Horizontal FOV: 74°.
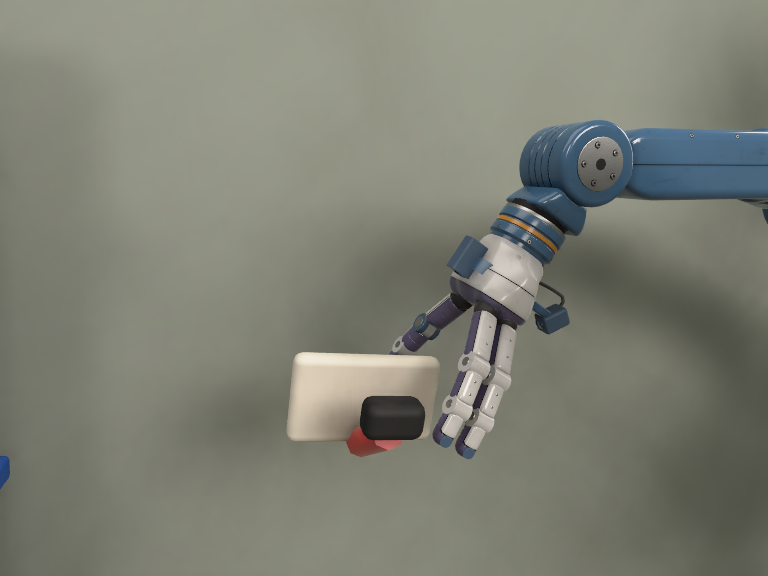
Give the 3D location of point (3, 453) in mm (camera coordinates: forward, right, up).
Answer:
(657, -491, -213)

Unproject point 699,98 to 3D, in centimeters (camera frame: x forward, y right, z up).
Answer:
(78.0, 48.3, 29.0)

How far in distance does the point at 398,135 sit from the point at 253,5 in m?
0.23

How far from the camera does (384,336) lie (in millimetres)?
749

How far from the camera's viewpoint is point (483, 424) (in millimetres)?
379

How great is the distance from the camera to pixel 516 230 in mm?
415

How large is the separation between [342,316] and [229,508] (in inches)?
13.20

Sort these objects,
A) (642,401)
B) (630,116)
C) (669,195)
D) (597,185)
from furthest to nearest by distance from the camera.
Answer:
(642,401) > (630,116) > (669,195) > (597,185)

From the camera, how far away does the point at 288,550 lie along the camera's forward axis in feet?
2.63

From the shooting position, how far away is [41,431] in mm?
662

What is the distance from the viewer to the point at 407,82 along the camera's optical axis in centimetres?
66.6

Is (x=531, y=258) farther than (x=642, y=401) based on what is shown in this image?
No

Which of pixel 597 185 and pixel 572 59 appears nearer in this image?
pixel 597 185

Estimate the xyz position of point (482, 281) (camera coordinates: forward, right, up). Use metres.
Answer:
(0.411, 0.079, 0.005)

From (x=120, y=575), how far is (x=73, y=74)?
2.230ft

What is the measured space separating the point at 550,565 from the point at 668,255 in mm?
603

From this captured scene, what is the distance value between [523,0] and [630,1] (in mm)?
165

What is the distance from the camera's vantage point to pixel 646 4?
28.36 inches

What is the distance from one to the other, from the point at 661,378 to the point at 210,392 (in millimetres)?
758

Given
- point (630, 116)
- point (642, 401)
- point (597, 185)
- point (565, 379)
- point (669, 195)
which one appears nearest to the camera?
point (597, 185)

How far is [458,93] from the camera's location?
0.69 metres

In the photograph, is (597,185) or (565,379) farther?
(565,379)

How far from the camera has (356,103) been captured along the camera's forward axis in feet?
2.15
